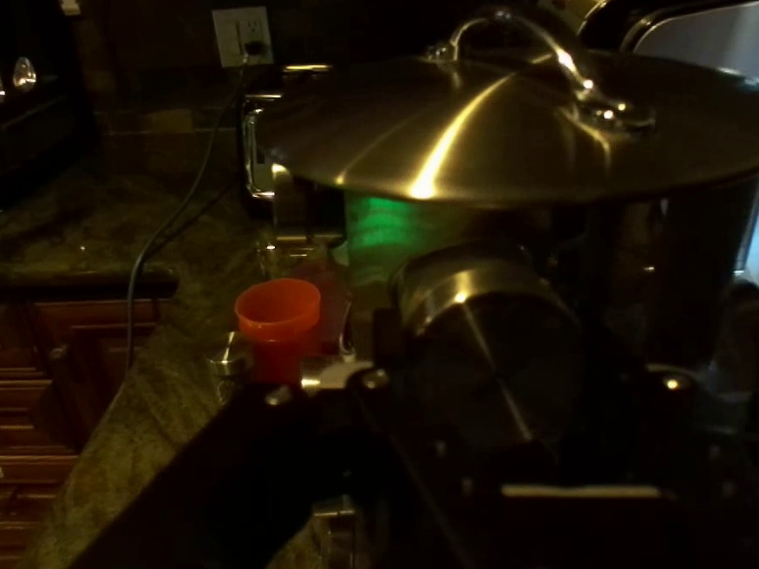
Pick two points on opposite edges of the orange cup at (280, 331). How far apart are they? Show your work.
Physical span ≈ 6.2 cm
Edge pixels: (240, 331), (313, 331)
Apparent span = 313 - 240 = 73 px
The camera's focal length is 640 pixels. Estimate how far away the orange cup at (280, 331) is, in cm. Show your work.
Depth = focal length × physical span / apparent span = 640 × 6.2 / 73 = 54.4 cm
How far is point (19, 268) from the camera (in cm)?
90.1
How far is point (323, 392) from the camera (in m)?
0.13
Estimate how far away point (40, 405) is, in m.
1.03
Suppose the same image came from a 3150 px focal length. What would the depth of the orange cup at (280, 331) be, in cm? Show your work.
Depth = focal length × physical span / apparent span = 3150 × 6.2 / 73 = 267.5 cm
